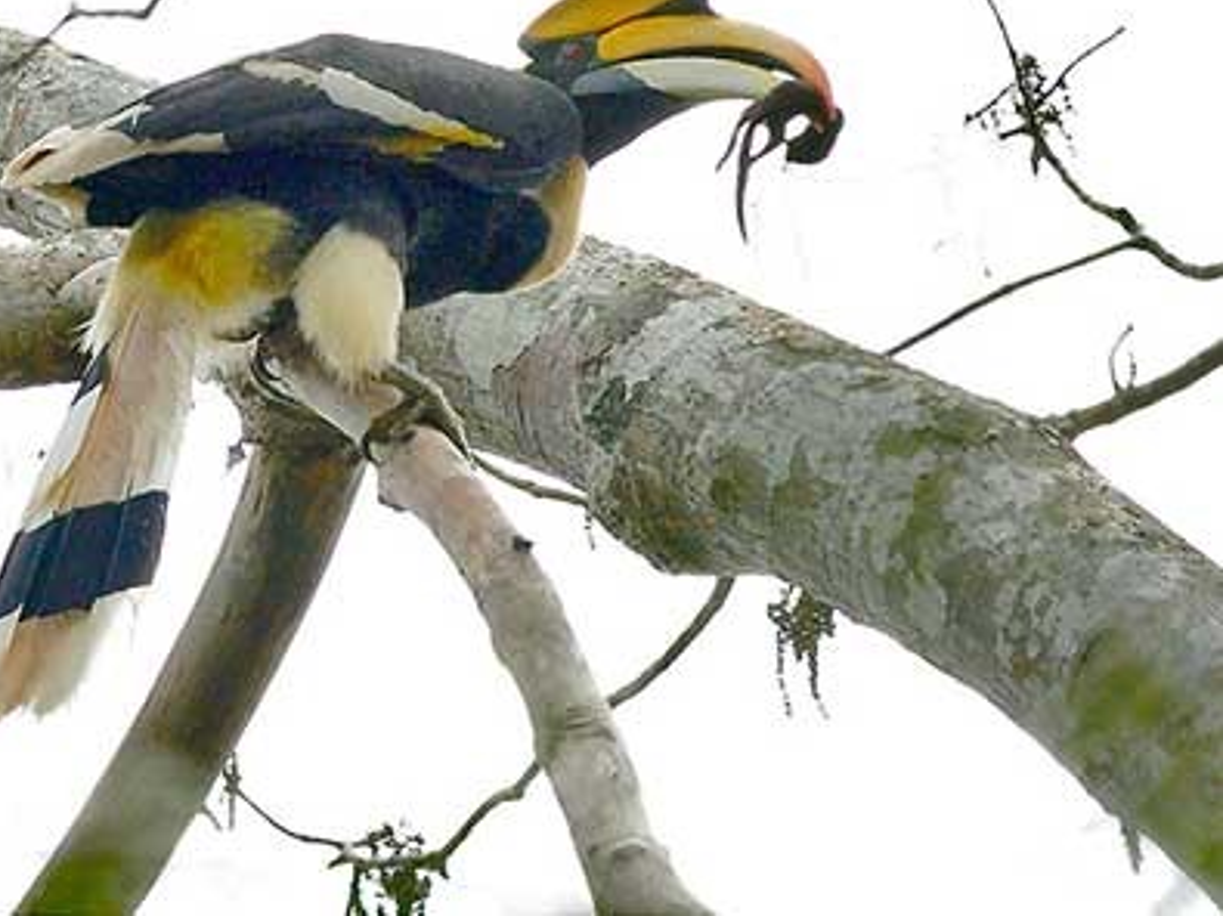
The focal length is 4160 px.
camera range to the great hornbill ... 3.7 metres
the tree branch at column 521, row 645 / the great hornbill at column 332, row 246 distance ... 0.7 metres
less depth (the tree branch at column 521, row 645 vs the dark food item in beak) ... the tree branch
